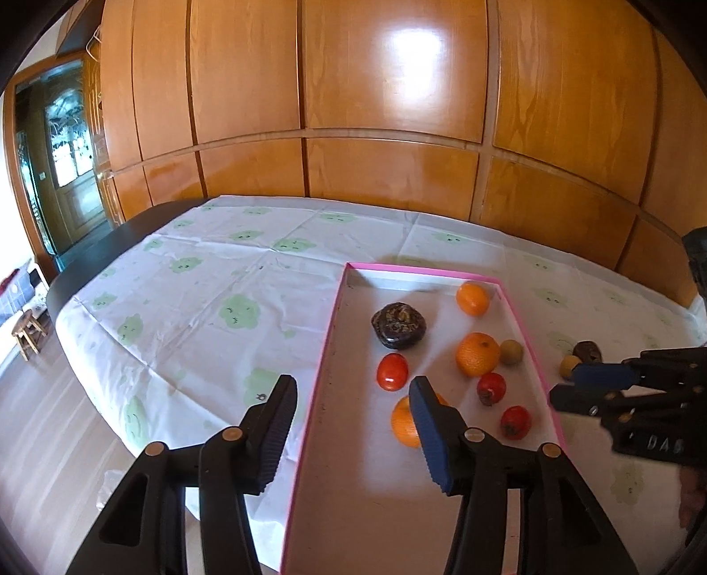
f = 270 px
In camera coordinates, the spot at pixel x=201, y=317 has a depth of 11.0 in.
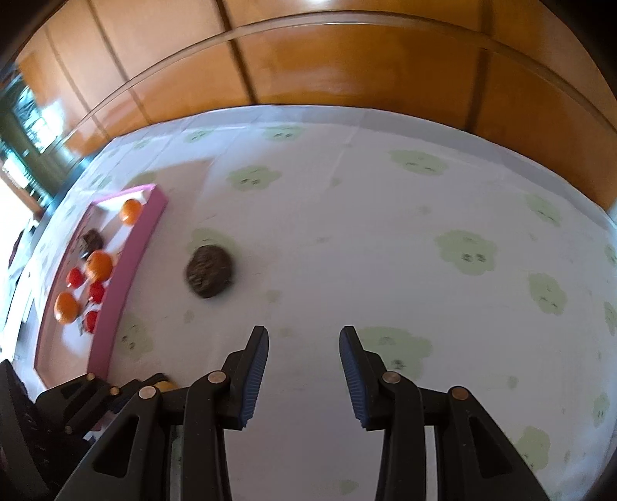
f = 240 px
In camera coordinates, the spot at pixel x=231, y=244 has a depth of 8.3 in.
